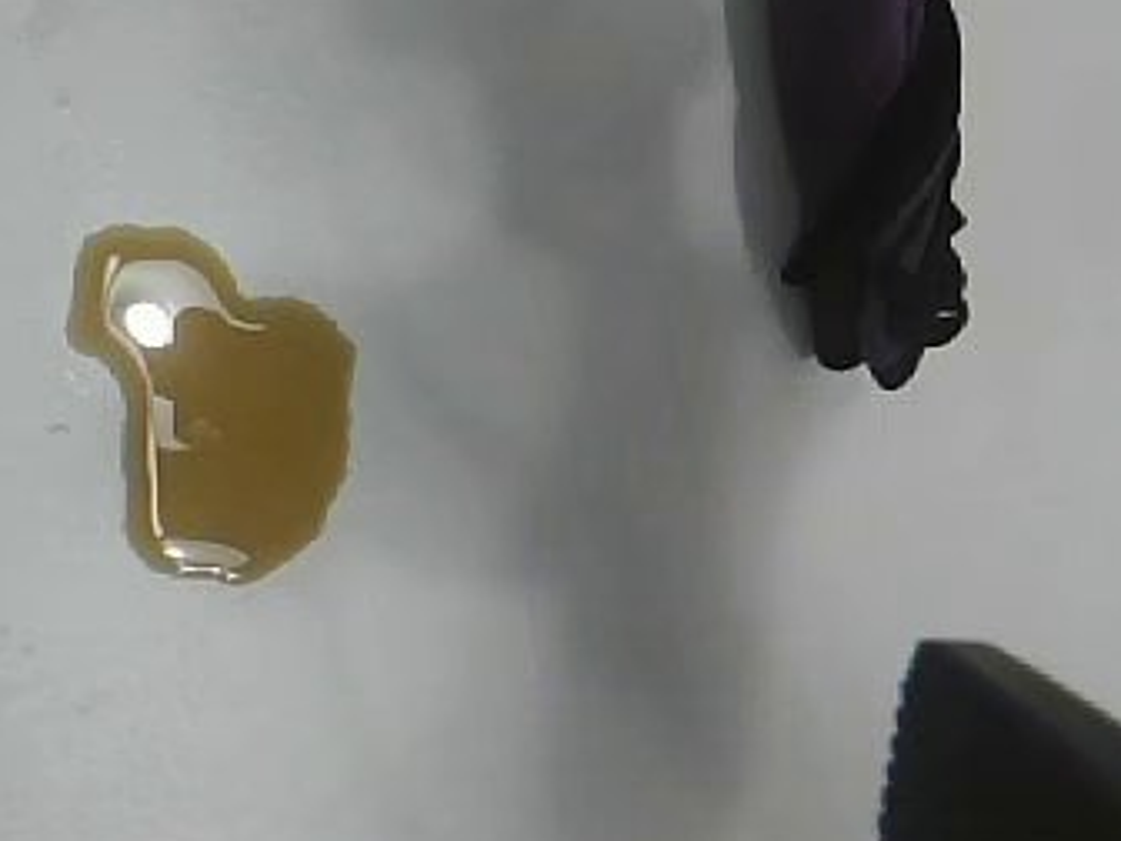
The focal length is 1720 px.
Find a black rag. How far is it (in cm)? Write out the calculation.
Pixel: (865, 151)
Opposite edges: (789, 162), (959, 157)
Size in the image = sqrt((959 - 789)^2 + (162 - 157)^2) = 170 px
Physical size: about 3.8 cm
Distance from the camera = focal length * physical size / size in the image = 1720 * 3.8 / 170 = 38.4 cm
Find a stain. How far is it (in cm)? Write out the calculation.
Pixel: (218, 422)
Opposite edges: (213, 248), (213, 579)
Size in the image = 579 - 248 = 331 px
Physical size: about 6.5 cm
Distance from the camera = focal length * physical size / size in the image = 1720 * 6.5 / 331 = 33.8 cm
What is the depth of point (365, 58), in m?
0.340
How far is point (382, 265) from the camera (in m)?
0.351
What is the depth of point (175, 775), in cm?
34.0
